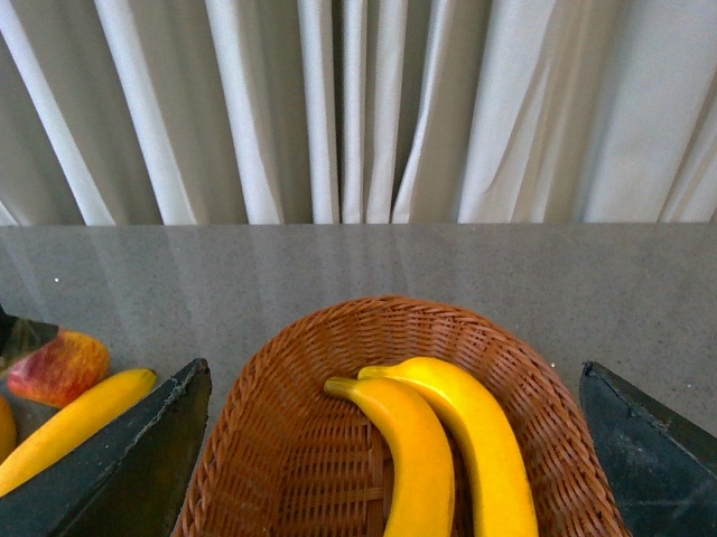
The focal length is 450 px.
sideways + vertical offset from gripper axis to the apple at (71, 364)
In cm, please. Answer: Left: 24.3 cm; down: 17.5 cm.
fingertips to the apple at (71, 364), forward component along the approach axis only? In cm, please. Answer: 19.8 cm.
